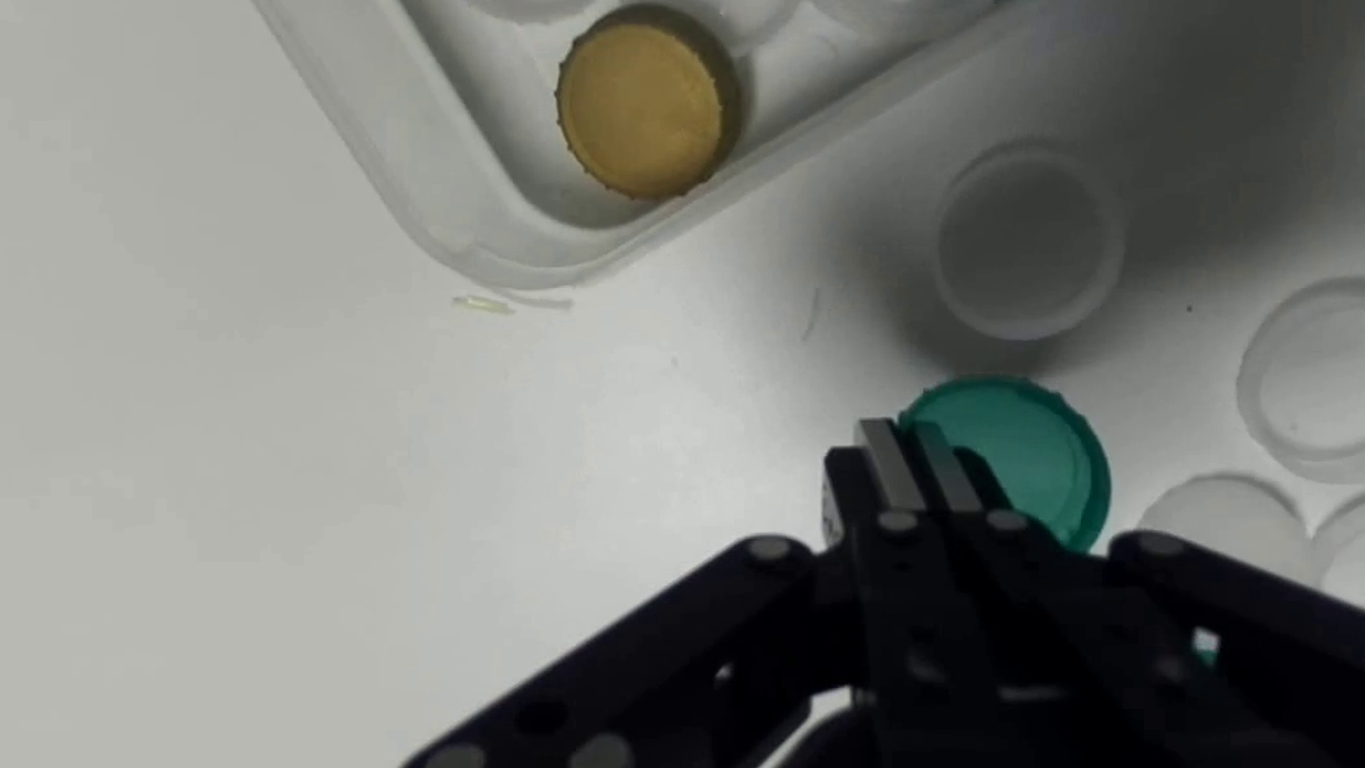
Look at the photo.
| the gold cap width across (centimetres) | 4 |
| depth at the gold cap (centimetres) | 19 |
